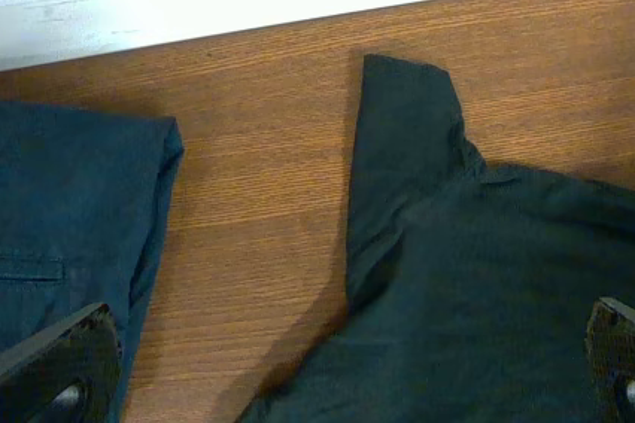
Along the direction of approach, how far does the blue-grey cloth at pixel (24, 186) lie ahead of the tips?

Approximately 8.1 in.

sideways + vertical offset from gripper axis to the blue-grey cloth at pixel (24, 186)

8.7 in to the left; 3.4 in down.

